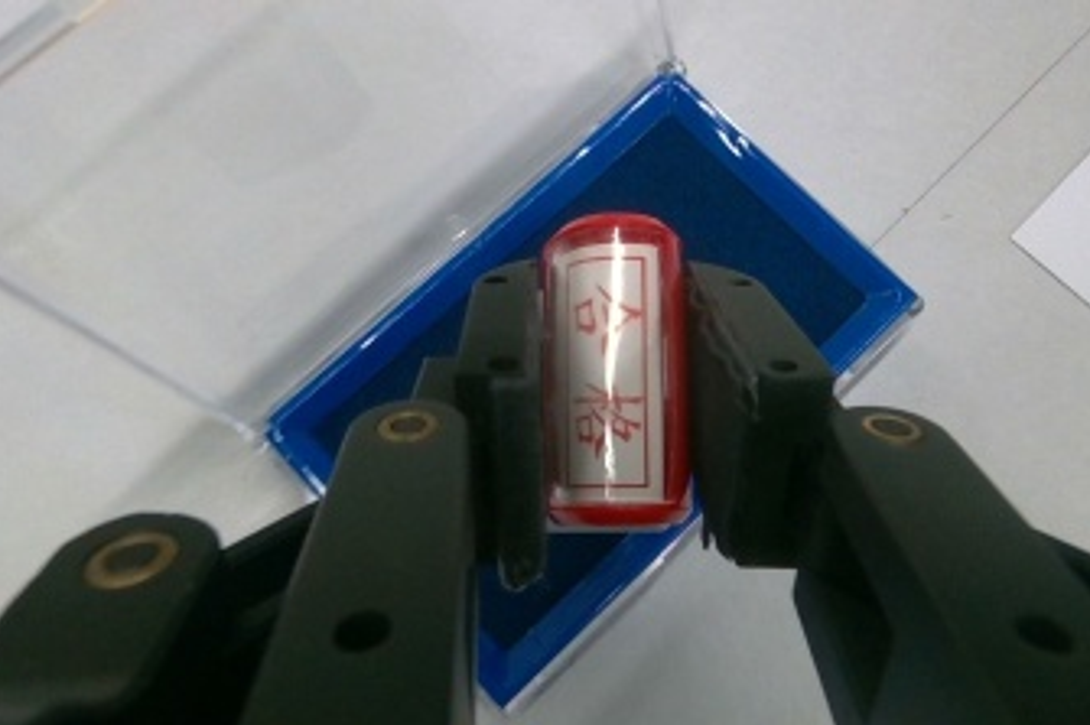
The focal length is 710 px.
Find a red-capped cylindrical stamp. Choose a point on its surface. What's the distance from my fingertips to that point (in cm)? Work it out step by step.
Where the fingertips would meet: at (594, 359), depth ~ 10.8 cm
Red-capped cylindrical stamp: at (616, 372), depth ~ 10.3 cm
Forward = object depth - fingertip depth = 10.3 - 10.8 = -0.5 cm
Right of the fingertips ~ 0.3 cm
Down from the fingertips ~ 0.2 cm
Straight-line distance = sqrt(forward**2 + right**2 + down**2) = sqrt((-0.5)**2 + 0.3**2 + 0.2**2) = 0.6 cm
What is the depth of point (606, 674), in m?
0.165
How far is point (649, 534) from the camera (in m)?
0.155
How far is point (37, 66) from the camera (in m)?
0.193
